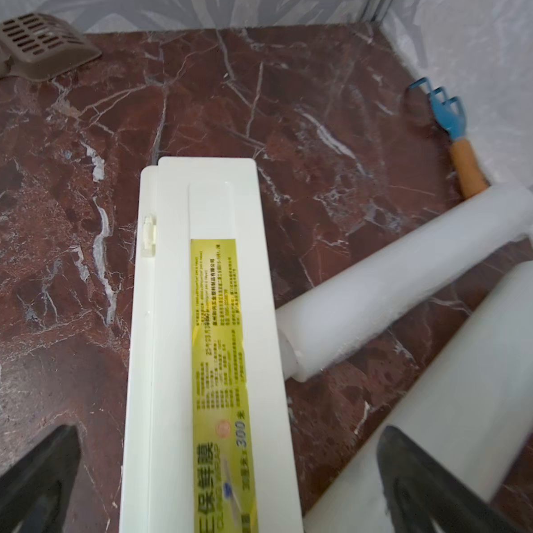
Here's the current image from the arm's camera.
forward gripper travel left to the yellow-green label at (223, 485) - 3 cm
